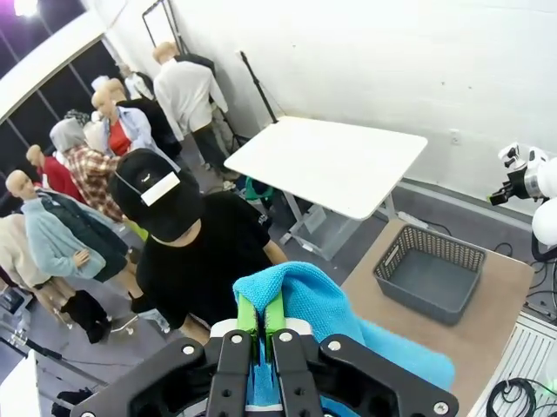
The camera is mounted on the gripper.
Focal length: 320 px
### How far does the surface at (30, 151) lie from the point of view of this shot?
2418 millimetres.

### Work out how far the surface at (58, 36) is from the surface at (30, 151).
3650 millimetres.

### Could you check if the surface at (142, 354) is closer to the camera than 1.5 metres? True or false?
False.

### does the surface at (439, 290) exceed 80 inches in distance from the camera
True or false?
False.

